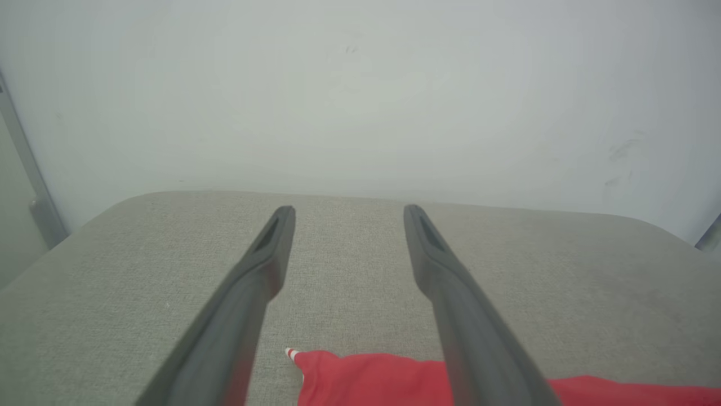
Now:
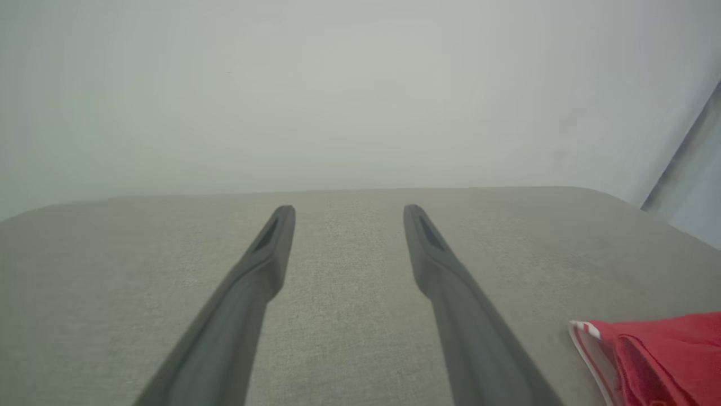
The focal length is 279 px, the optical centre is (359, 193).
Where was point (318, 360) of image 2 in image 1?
[391, 334]
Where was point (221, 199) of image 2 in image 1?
[298, 200]
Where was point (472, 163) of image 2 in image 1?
[520, 185]
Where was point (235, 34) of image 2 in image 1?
[318, 60]
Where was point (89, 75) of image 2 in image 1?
[196, 87]
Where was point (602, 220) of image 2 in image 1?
[647, 252]
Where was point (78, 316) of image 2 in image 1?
[207, 280]
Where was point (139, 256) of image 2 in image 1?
[243, 240]
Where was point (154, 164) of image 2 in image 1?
[237, 164]
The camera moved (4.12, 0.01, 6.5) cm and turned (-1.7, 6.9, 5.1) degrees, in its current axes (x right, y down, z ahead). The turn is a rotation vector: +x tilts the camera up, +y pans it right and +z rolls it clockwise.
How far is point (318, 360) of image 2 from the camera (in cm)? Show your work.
Same point in image 1: (391, 334)
Lens distortion: small
Without the rotation = (391, 334) rotated by (1.7, -6.9, -5.1) degrees = (369, 321)
Disparity in x = 369 - 318 = 51 px
Pixels from centre = 369 - 359 = 10 px
Depth = (focal length * move right - pixels from centre * move ahead) / disparity = (279 * 4.12 - 10 * 6.5) / 51 = (1149.48 - 65) / 51 = 1084.48 / 51 = 21.3 cm
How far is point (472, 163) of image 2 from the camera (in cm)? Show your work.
Same point in image 1: (520, 185)
Lens distortion: small
Without the rotation = (520, 185) rotated by (1.7, -6.9, -5.1) degrees = (477, 165)
Disparity in x = 477 - 472 = 5 px, too small to triangulate
Depth ~ 70.4 cm
